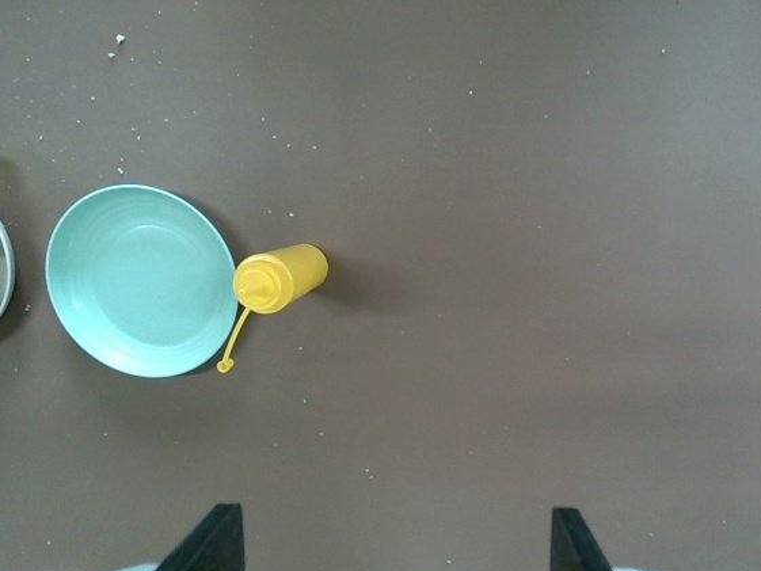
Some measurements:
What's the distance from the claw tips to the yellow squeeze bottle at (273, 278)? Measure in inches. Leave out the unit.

11.1

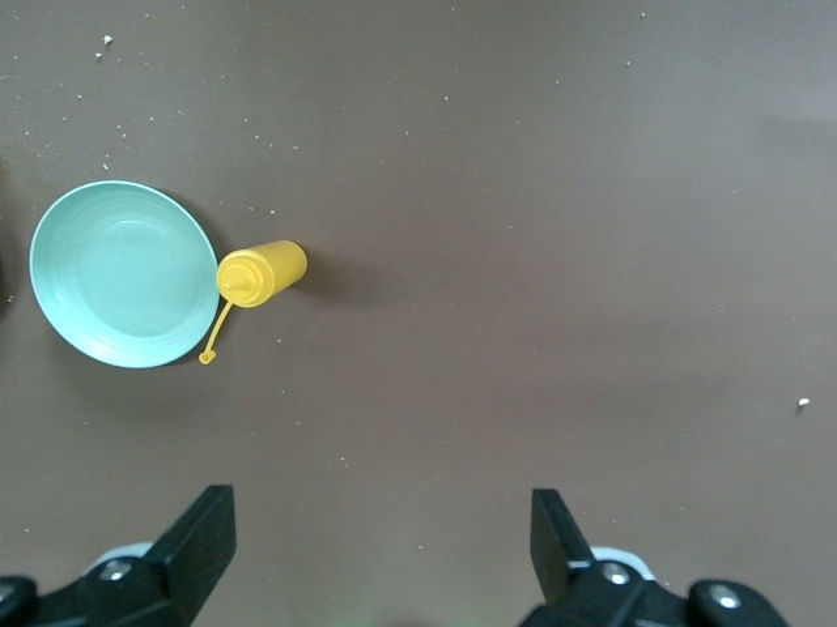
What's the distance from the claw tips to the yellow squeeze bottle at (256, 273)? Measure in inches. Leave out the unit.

11.1

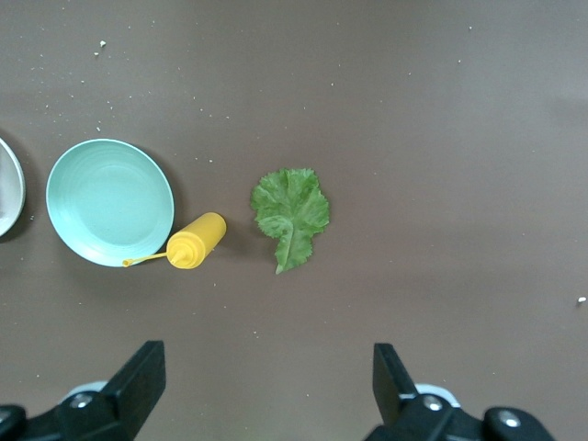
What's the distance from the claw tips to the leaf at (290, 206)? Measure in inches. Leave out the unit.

15.5

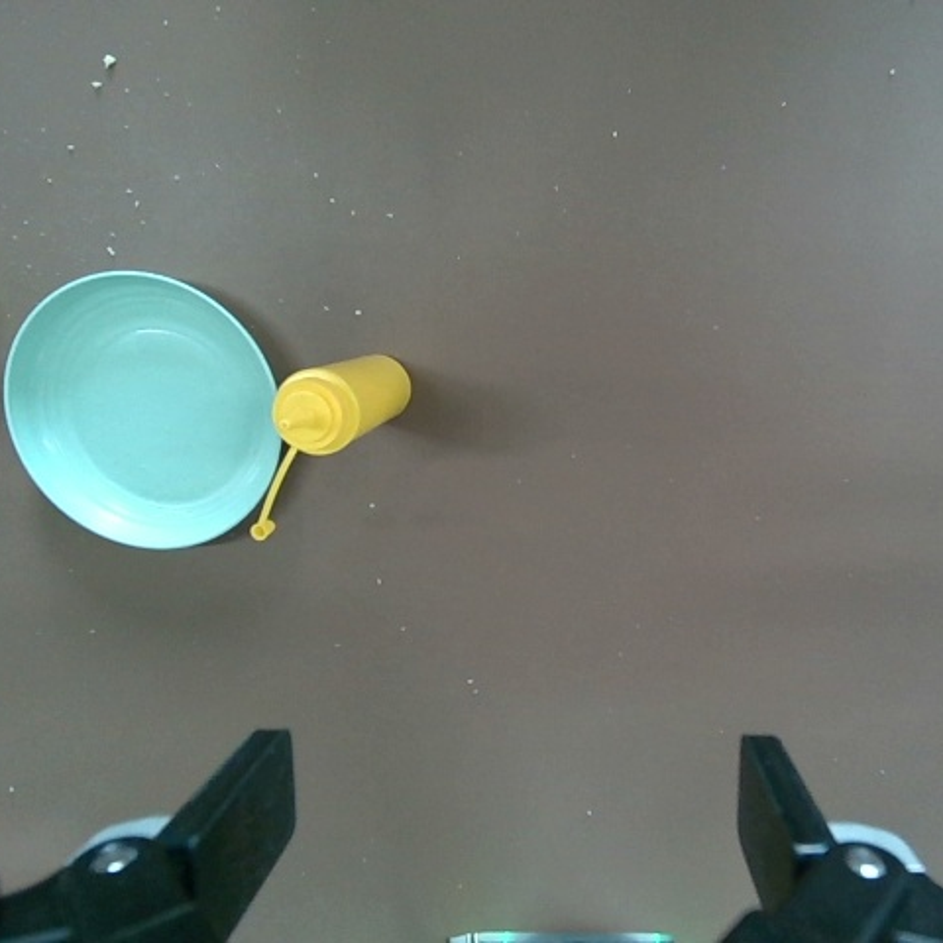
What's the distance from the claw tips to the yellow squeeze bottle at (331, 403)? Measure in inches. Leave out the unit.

11.3

